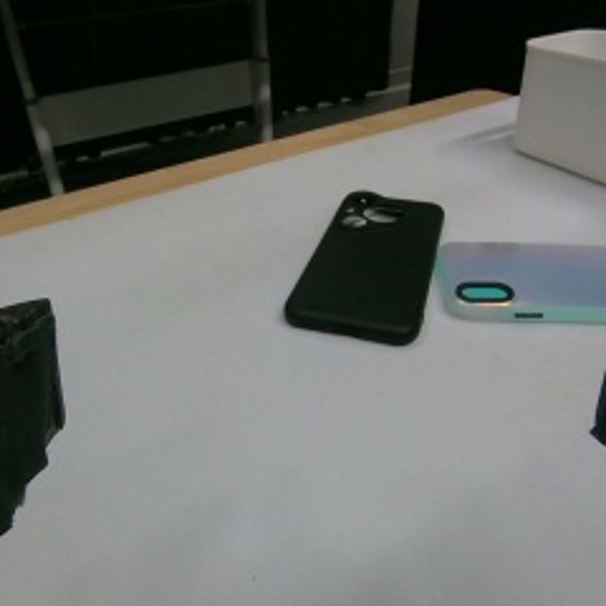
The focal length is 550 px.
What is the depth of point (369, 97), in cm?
269.1
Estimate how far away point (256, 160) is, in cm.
56.9
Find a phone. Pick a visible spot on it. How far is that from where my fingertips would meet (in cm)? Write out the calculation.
Where the fingertips would meet: pixel (324, 340), depth ≈ 11.4 cm
Phone: pixel (362, 289), depth ≈ 32.5 cm
Ahead = object depth - fingertip depth = 32.5 - 11.4 = 21.1 cm
Right of the fingertips ≈ 4.0 cm
Down from the fingertips ≈ -1.6 cm
Total distance = √(ahead² + right² + down²) = √(21.1² + 4.0² + (-1.6)²) = 21.5 cm
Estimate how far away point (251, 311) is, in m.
0.328
